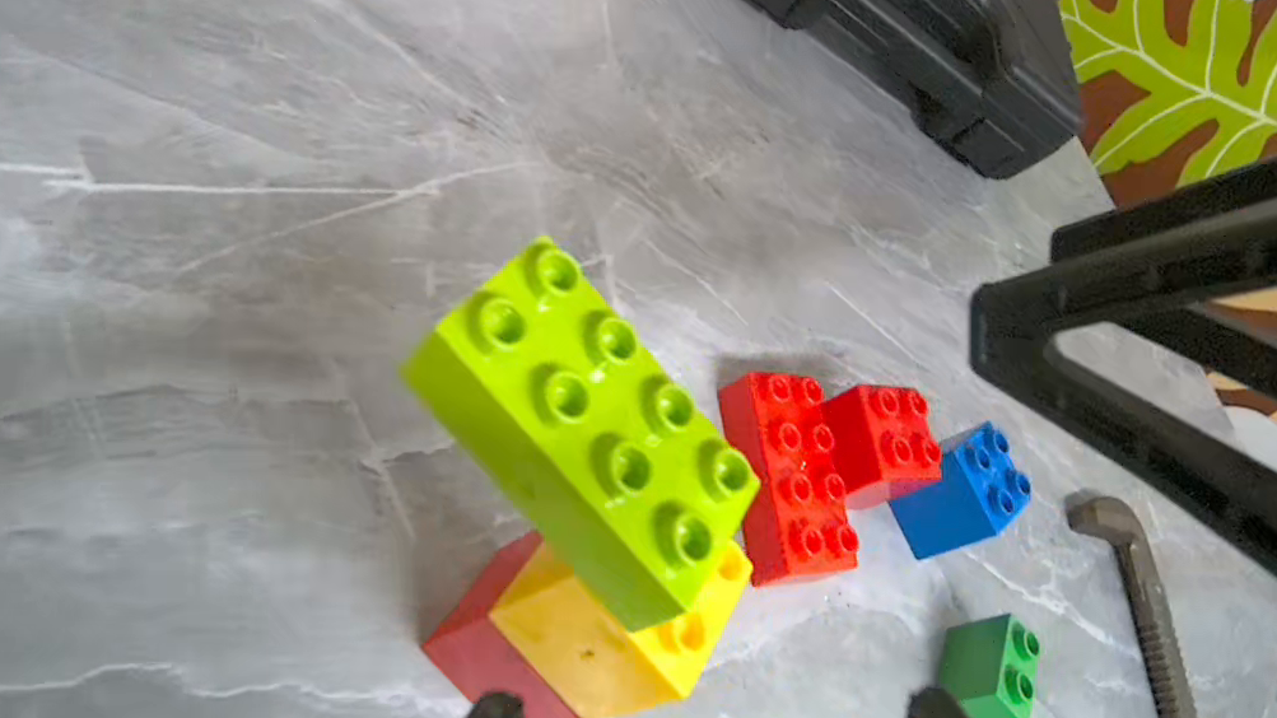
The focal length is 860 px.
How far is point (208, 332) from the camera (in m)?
0.211
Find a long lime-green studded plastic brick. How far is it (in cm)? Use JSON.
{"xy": [534, 374], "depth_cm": 14.9}
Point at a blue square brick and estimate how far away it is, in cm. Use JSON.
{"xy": [966, 507], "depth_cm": 31.2}
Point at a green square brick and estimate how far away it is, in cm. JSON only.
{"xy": [992, 651], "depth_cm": 30.1}
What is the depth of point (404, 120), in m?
0.274
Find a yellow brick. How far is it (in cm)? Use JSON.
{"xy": [619, 671], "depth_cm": 16.7}
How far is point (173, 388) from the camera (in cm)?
20.1
